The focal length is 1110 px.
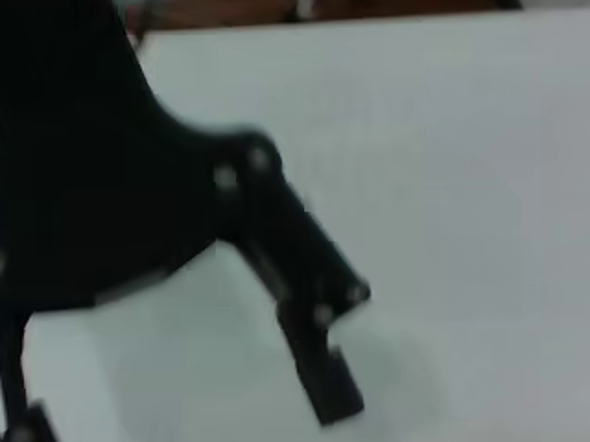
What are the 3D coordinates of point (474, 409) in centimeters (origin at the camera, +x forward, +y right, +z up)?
(41.8, 6.7, -7.0)

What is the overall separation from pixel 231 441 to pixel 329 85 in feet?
0.80

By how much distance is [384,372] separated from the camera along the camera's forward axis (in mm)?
432

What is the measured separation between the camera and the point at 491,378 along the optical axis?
431 mm

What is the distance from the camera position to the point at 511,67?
60.5 cm

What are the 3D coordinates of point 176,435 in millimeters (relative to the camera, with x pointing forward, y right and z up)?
(403, -43, -79)

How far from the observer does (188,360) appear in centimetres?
43.3

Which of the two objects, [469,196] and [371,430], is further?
[469,196]

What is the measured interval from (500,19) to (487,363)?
0.879 feet

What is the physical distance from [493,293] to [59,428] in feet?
0.61

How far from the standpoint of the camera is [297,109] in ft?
1.87

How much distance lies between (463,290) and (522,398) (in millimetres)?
61

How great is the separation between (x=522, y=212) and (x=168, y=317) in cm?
16.9

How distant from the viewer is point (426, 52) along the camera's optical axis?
2.018 feet

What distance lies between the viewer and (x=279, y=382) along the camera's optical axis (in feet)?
1.40

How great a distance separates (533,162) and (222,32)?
0.19 m

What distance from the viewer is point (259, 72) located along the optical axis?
596mm

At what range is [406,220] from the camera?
0.51 metres

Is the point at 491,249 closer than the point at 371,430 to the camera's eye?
No

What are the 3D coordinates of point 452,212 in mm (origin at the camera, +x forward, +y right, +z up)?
(509, 70, 3)
